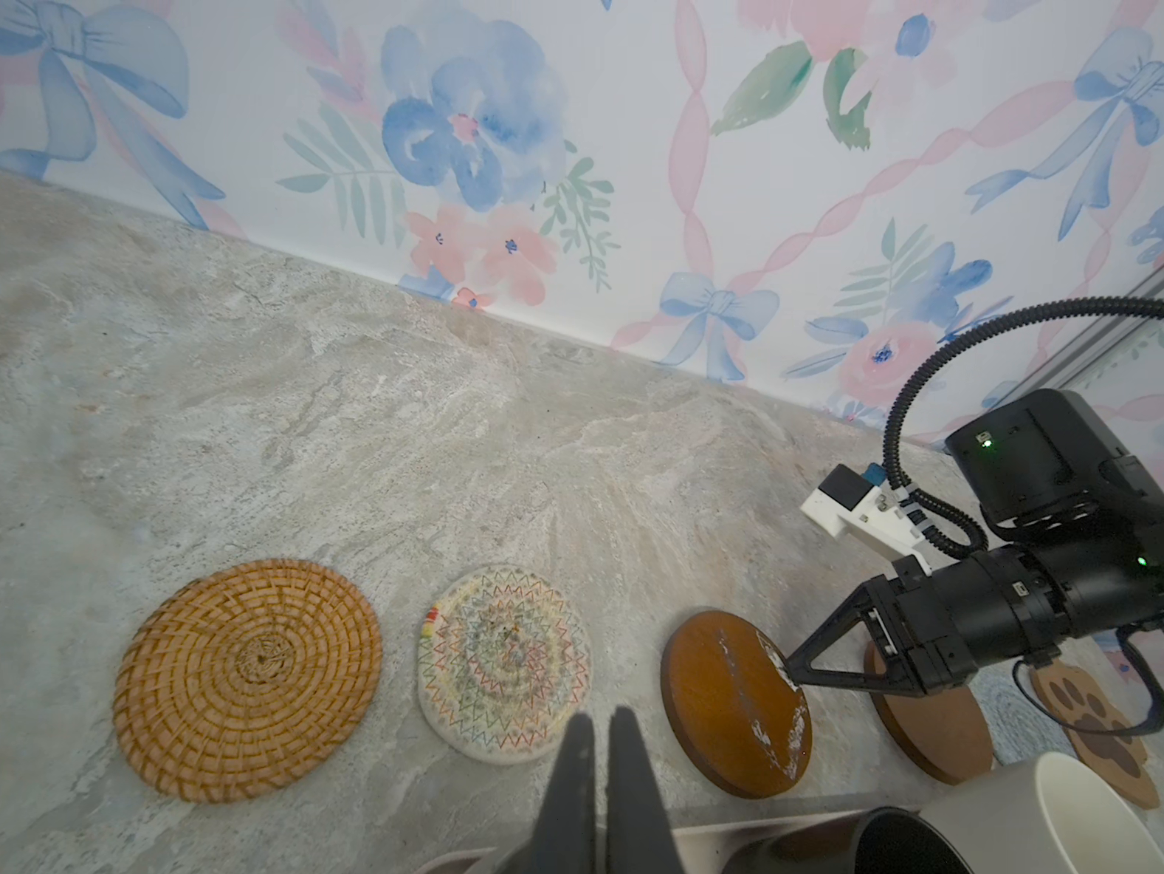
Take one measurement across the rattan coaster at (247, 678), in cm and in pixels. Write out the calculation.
Real span ~ 10.5 cm
Edges: (210, 576), (284, 785)
Span in pixels = sqrt((284 - 210)**2 + (785 - 576)**2) = 222 px
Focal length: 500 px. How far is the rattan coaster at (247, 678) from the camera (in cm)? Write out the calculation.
Distance from the camera = focal length * real span / span in pixels = 500 * 10.5 / 222 = 23.6 cm
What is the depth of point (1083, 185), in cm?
52.1
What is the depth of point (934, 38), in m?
0.417
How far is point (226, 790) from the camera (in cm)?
20.9
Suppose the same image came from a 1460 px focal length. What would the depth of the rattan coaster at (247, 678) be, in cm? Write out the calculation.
Distance from the camera = focal length * real span / span in pixels = 1460 * 10.5 / 222 = 69.1 cm
